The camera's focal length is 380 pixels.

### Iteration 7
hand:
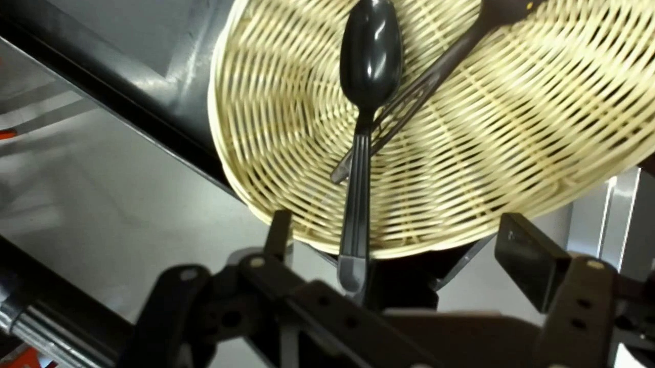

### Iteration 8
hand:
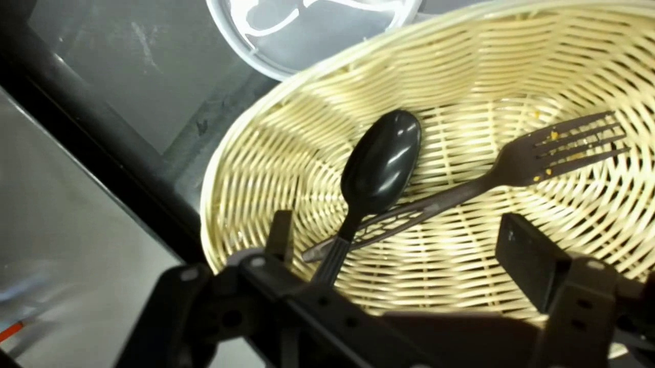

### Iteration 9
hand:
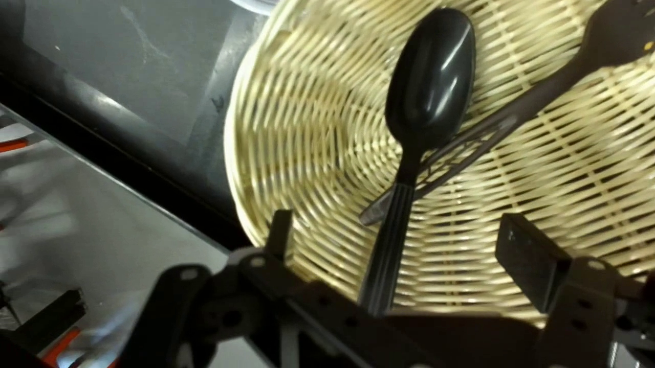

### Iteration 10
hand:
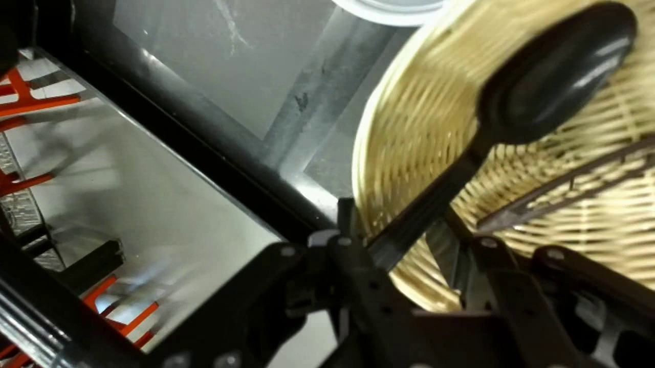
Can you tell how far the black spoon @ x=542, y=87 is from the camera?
Looks like 145 millimeters.

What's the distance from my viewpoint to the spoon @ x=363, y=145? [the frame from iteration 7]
About 215 millimeters from the camera.

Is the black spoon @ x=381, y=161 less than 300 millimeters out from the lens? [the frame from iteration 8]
Yes

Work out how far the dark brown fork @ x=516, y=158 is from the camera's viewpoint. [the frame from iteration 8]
Estimated at 190 millimeters.

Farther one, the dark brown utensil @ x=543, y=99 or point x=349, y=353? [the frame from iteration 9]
That's the dark brown utensil @ x=543, y=99.

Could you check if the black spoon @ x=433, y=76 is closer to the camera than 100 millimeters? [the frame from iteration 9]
No

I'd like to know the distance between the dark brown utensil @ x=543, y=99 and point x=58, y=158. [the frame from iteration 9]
My estimate is 1662 millimeters.

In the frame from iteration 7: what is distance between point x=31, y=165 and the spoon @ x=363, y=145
Around 1715 millimeters, point to point.

